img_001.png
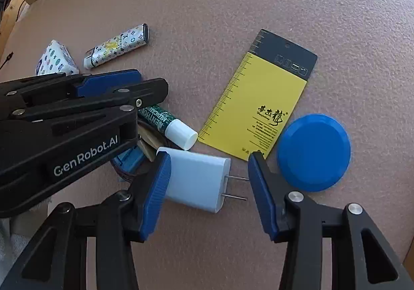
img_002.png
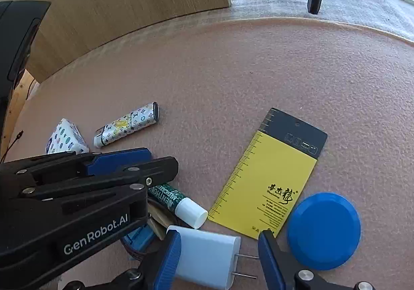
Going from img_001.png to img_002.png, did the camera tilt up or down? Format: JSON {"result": "up"}
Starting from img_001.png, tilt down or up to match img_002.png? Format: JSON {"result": "up"}
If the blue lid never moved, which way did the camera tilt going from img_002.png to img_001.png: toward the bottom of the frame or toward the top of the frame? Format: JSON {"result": "toward the bottom of the frame"}
